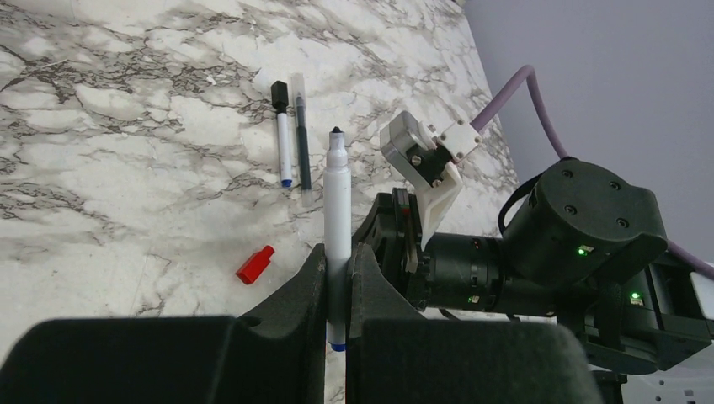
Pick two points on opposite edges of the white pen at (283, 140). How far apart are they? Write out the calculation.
Real size ~ 10.4 cm
Edges: (278, 81), (287, 187)
Size in pixels = sqrt((287 - 278)**2 + (187 - 81)**2) = 106 px
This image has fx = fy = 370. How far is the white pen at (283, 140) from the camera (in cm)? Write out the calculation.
Distance = focal length * real size / size in pixels = 370 * 10.4 / 106 = 36.3 cm
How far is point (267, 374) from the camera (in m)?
0.045
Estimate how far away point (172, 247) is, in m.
0.253
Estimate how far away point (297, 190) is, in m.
0.344
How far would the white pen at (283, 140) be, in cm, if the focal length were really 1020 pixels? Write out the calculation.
Distance = focal length * real size / size in pixels = 1020 * 10.4 / 106 = 100.1 cm
